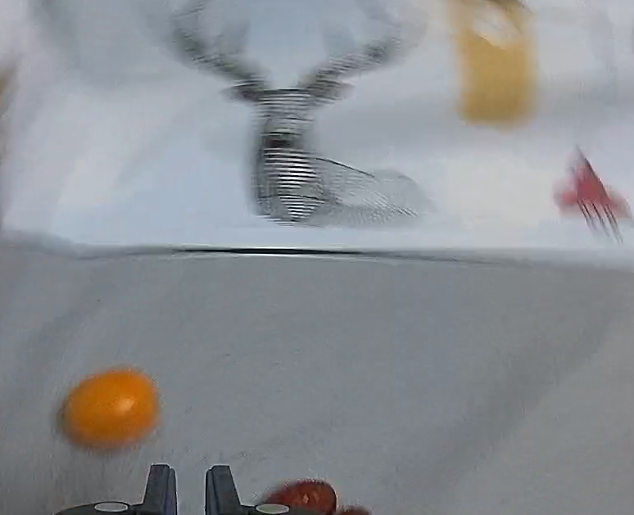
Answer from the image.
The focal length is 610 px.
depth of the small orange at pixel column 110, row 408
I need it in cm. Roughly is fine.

25

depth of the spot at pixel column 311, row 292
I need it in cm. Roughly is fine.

36

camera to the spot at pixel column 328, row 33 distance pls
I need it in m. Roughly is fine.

0.43

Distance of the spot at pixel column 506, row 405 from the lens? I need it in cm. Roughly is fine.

32

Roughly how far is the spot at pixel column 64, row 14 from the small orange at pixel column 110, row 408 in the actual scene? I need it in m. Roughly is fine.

0.30

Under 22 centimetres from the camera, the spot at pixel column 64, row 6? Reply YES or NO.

NO

